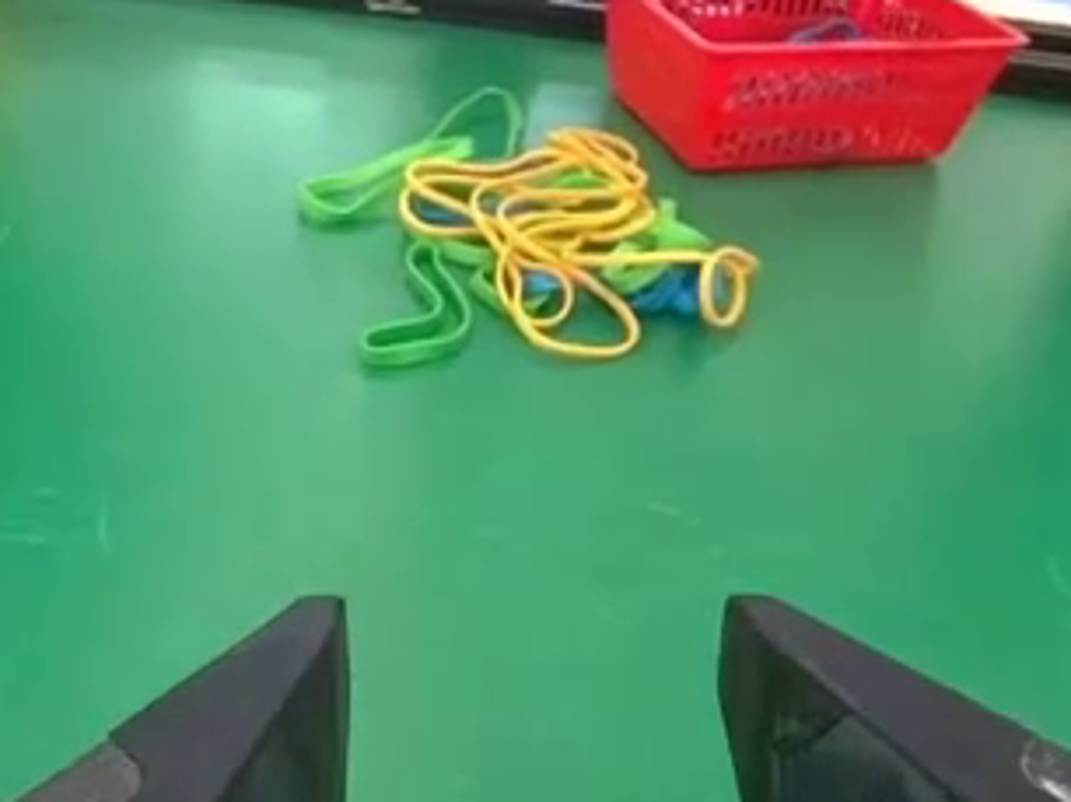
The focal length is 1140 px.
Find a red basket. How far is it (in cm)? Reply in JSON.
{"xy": [757, 99], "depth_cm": 44.4}
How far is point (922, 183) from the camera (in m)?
0.478
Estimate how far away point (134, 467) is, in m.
0.300
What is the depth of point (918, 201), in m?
0.462
